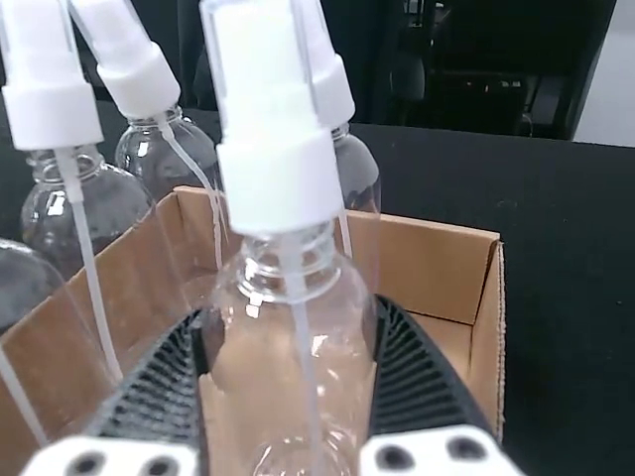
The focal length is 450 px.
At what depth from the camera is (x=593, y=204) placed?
10.75 inches

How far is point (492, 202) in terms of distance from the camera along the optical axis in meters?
0.282

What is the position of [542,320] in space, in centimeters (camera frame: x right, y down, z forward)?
(10.7, 4.1, 21.1)

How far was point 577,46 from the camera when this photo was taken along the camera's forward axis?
4.602 ft

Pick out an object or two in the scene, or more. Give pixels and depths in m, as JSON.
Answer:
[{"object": "box floor", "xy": [446, 337], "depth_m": 0.206}]

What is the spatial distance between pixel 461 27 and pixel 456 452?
5.358 ft

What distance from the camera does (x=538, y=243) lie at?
0.251 m

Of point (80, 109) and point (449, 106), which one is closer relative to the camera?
point (80, 109)

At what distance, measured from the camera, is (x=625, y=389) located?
0.181 metres

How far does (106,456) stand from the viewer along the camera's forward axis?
74 millimetres

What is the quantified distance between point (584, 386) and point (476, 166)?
6.75 inches

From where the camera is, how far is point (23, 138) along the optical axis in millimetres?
126

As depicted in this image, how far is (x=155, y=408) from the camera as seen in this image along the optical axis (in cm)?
8.8

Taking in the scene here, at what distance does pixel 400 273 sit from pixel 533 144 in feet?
0.629

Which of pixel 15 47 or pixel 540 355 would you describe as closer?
pixel 15 47

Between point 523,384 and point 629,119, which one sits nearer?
point 523,384

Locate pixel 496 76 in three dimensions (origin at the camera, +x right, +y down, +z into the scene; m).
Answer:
(0.631, -0.534, 1.544)

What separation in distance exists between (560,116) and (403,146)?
148.0cm
